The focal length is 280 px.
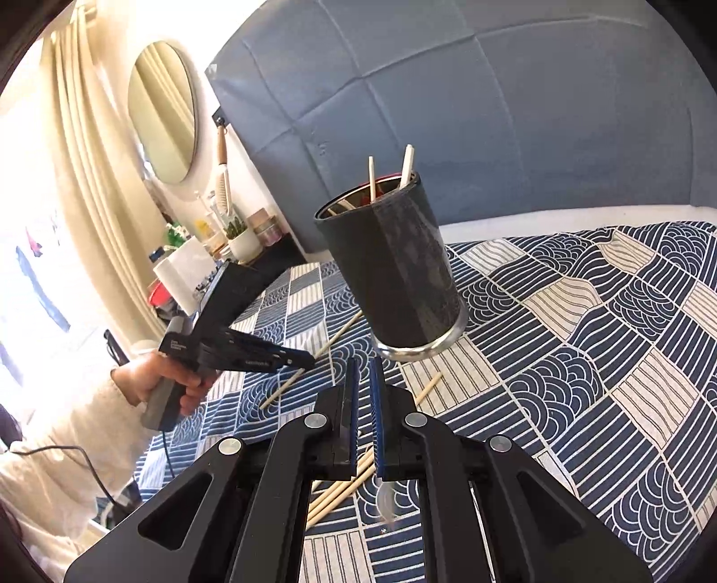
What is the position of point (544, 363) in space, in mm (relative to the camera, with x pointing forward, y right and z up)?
(195, 161, -56)

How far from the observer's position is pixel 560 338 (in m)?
0.20

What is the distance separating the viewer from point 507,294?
284 millimetres

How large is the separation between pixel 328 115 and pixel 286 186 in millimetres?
229

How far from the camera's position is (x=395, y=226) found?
0.684 feet

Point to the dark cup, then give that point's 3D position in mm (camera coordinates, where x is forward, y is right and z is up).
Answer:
[390,274], at (229, 27, 20)

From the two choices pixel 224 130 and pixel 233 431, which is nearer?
pixel 233 431

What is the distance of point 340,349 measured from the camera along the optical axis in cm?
34.0

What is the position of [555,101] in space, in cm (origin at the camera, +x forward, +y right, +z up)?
(23.9, 28.4, 28.4)

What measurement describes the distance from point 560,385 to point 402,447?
18.4cm

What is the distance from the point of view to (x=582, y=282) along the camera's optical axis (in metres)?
0.22

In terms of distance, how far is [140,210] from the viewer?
32.28 inches

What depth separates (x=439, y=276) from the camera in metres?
0.25

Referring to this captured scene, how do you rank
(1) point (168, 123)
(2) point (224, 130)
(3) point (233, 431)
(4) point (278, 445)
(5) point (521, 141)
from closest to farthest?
(4) point (278, 445) → (3) point (233, 431) → (5) point (521, 141) → (2) point (224, 130) → (1) point (168, 123)

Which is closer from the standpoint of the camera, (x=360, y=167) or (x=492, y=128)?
(x=492, y=128)

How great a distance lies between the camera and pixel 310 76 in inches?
15.36

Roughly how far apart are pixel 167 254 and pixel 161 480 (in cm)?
89.1

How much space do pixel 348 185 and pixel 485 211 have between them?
0.28 meters
